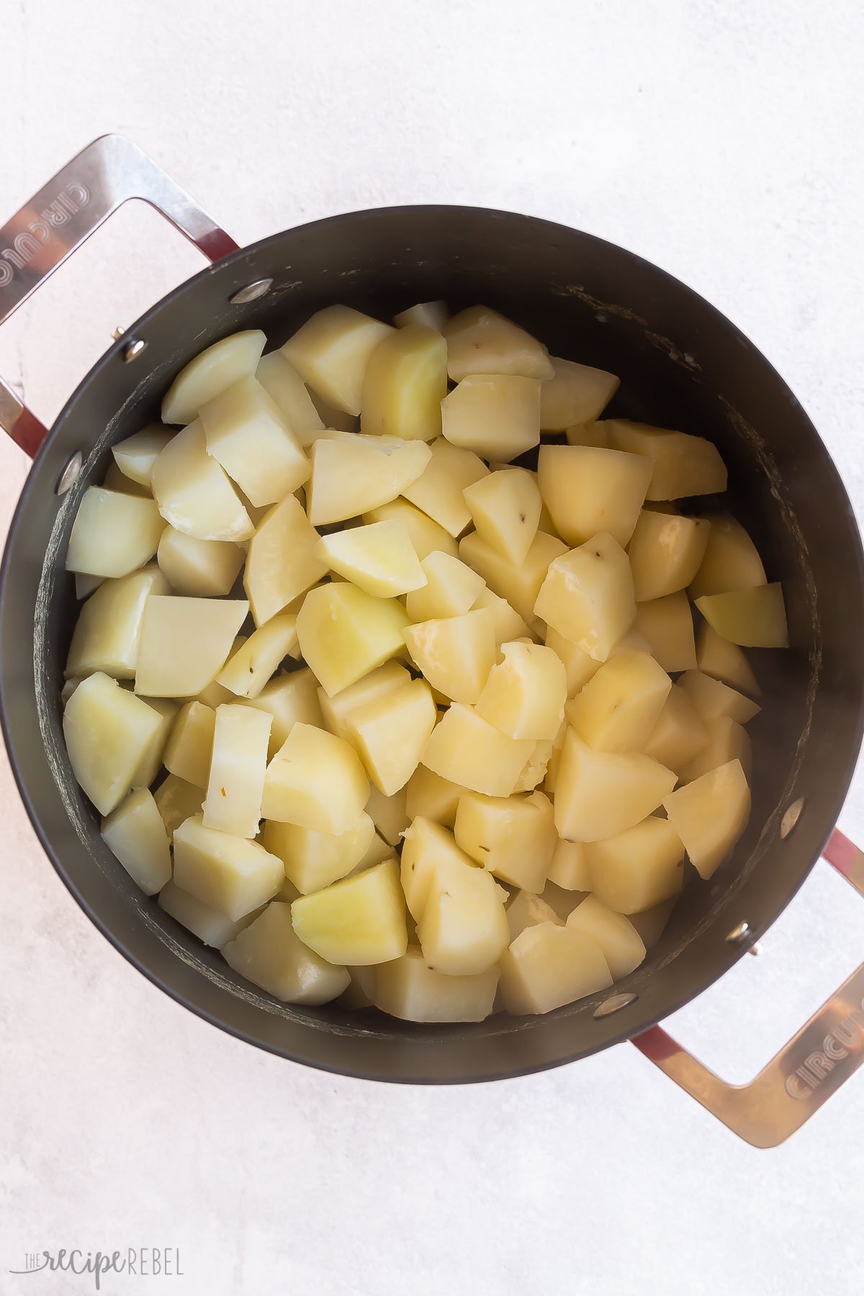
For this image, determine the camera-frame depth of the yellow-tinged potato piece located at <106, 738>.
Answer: about 35.6 cm
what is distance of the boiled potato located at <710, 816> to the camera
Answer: about 37.3 cm
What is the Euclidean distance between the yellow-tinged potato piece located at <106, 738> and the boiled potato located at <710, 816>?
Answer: about 18.8 cm
